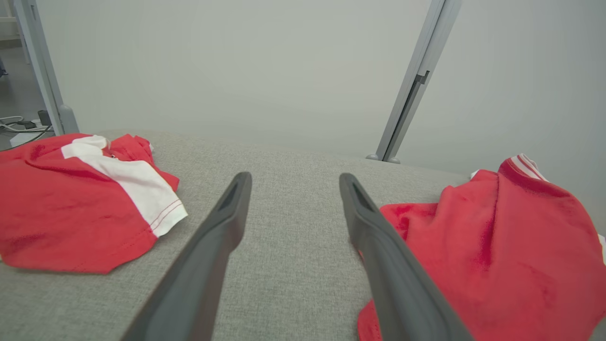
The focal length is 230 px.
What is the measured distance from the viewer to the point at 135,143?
295 millimetres

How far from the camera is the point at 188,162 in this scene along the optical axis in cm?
31.5

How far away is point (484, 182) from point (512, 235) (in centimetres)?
11.5

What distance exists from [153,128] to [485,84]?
970 mm

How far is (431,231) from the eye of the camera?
20.2cm

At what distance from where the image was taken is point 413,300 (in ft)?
0.18

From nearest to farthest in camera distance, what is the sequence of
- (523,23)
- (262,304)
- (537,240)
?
1. (262,304)
2. (537,240)
3. (523,23)

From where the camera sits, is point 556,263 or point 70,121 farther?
point 70,121

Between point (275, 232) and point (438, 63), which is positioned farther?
point (438, 63)

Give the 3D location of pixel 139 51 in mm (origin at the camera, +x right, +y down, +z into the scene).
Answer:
(-435, -302, 607)

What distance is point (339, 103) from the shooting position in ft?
2.17

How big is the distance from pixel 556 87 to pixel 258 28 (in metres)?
0.82

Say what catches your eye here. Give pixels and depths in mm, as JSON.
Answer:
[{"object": "garment", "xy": [497, 255], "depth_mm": 205}]

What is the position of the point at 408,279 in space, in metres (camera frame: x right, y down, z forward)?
(0.027, 0.030, 0.060)

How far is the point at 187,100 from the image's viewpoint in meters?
0.67

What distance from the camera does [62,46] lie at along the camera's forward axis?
1.971 feet

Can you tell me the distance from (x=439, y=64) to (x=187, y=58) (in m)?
0.66

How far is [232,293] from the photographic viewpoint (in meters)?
0.17
